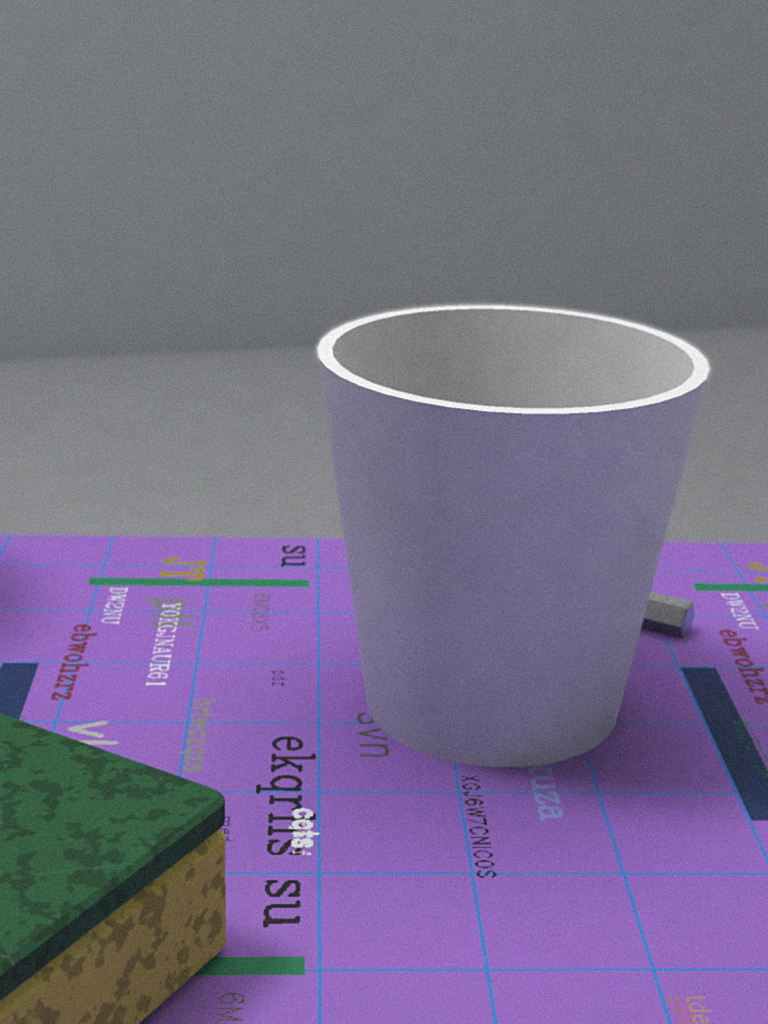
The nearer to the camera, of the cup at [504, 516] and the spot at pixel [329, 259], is the cup at [504, 516].
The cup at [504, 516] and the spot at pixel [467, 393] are 70 mm apart.
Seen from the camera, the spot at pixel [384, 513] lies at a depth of 316 mm.
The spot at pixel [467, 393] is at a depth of 368 mm.
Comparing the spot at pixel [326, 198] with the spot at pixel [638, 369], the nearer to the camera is the spot at pixel [638, 369].
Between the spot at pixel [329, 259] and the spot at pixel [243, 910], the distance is 2796 mm.
